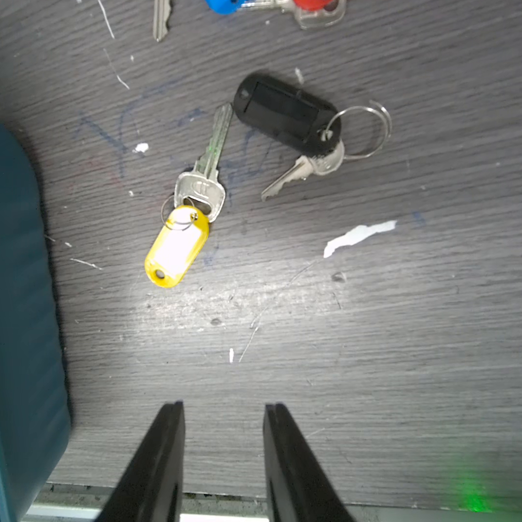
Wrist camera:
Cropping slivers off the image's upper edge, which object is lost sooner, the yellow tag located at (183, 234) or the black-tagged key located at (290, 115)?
The black-tagged key
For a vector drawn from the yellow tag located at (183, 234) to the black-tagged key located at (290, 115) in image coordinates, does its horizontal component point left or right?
Right
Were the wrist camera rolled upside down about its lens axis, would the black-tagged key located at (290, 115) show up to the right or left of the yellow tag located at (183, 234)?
Left
